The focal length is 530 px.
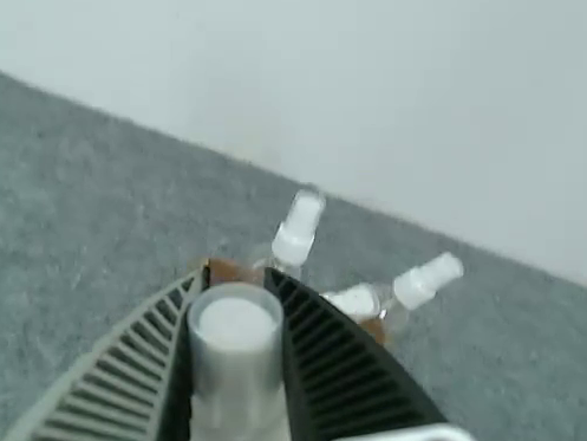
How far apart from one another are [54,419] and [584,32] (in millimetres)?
504

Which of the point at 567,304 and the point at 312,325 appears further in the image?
the point at 567,304

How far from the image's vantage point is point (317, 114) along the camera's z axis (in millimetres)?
500

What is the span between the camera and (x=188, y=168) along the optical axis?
1.613 ft

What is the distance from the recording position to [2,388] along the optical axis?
11.69 inches

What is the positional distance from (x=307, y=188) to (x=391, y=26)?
0.186 m

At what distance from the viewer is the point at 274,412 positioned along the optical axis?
0.120 m

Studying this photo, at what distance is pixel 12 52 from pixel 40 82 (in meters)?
0.032

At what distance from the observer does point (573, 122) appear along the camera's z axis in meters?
0.523

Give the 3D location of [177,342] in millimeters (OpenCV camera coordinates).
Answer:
(-23, 24, 106)

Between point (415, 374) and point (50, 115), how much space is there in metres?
0.383

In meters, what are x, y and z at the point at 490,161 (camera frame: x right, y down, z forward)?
(0.202, -0.060, 0.553)

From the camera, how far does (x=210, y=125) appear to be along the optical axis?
0.504 m

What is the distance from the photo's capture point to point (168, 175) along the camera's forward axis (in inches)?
18.58

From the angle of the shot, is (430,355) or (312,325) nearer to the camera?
(312,325)

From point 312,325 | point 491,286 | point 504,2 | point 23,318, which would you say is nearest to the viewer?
point 312,325

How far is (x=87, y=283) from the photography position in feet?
1.199
